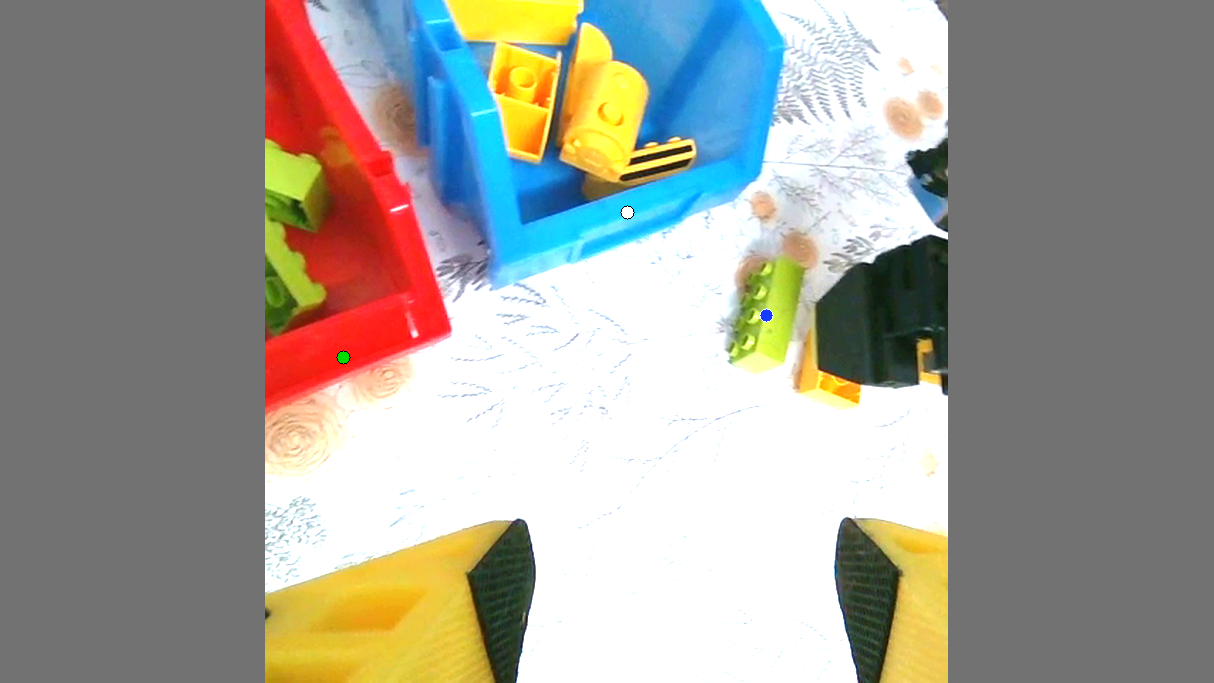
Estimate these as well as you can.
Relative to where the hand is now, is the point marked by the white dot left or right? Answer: left
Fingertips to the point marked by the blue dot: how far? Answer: approx. 228 mm
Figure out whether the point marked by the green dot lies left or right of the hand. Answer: left
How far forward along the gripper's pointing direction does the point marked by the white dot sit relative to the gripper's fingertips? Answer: approx. 198 mm
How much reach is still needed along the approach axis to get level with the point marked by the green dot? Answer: approx. 129 mm
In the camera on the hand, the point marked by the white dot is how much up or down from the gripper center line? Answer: up: 11 mm
